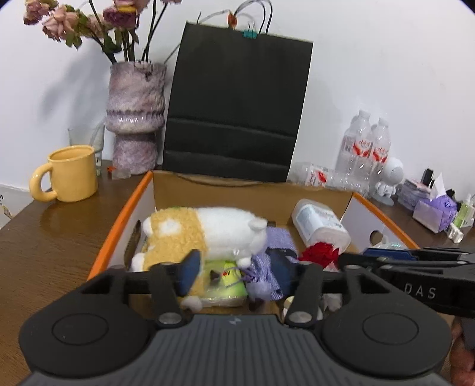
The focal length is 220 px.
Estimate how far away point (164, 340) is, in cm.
4.8
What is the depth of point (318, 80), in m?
0.466
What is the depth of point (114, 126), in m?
0.380
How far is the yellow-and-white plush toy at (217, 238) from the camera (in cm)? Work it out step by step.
Actual span ≈ 11.3 cm
Edges: (147, 239), (266, 238)
Span in the image = sqrt((266 - 147)^2 + (239 - 238)^2) = 119 px
Distance = focal length * actual span / span in the image = 220 * 11.3 / 119 = 20.9 cm
